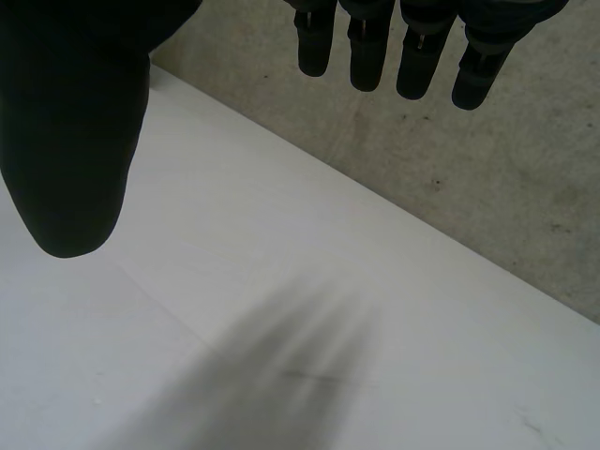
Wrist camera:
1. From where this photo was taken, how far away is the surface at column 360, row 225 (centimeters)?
55 centimeters
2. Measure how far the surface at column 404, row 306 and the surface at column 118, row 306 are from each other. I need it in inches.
11 inches
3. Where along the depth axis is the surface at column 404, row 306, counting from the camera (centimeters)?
40 centimeters
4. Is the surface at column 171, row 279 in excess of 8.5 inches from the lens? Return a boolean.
true
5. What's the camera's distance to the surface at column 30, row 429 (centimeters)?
18 centimeters
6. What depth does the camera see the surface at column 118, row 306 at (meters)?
0.26 meters
